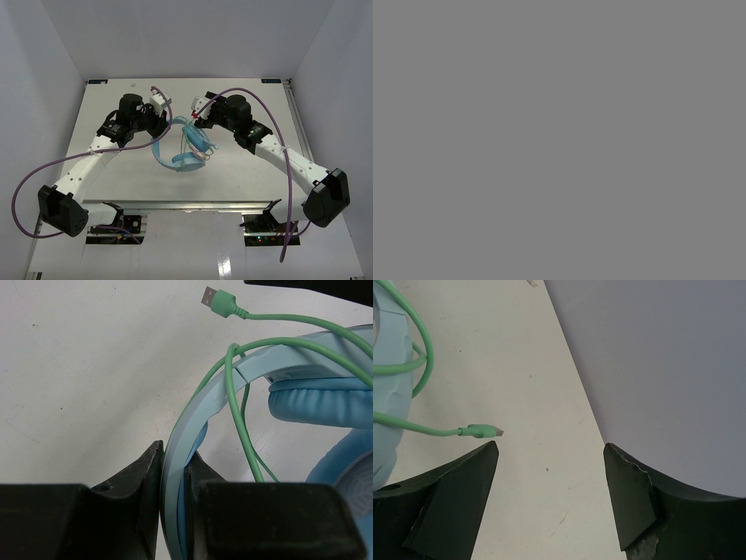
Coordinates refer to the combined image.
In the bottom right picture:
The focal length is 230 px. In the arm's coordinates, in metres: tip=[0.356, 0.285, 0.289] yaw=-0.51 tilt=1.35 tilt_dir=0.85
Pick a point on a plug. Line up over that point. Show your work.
Plug: at (481, 431)
Spot straight below the gripper: (430, 483)
Gap right in the image ≈ -0.033 m, after correcting for the viewing angle (in raw pixels, the point is right of the landing spot)
Gap up in the image ≈ 0.012 m
Image right, in the arm's axes = (cos(yaw), sin(yaw)) = (cos(-0.51), sin(-0.51)) = (0.873, -0.488)
Image up, in the arm's axes = (-sin(yaw), cos(yaw)) = (0.488, 0.873)
Move = gap right × image right + gap up × image up = -0.033 × (0.873, -0.488) + 0.012 × (0.488, 0.873) = (-0.023, 0.027) m
Goal = tip + move = (0.356, 0.285) + (-0.023, 0.027) = (0.333, 0.312) m
Length of the move = √((-0.023)² + 0.027²) = 0.035 m
Lined up already (within 0.02 m)? 0.035 ≥ 0.02, so no
